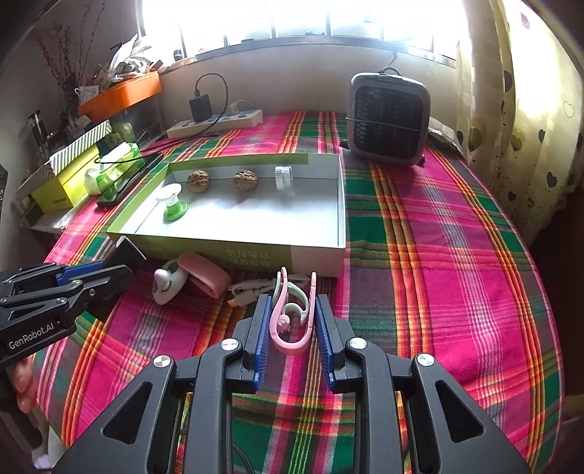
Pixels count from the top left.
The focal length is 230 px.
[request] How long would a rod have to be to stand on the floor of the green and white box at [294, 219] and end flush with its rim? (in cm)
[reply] 3
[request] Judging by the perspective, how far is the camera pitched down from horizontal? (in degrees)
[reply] 46
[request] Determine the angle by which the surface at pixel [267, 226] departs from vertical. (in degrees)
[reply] 90
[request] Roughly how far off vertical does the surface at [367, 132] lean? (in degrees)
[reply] 5
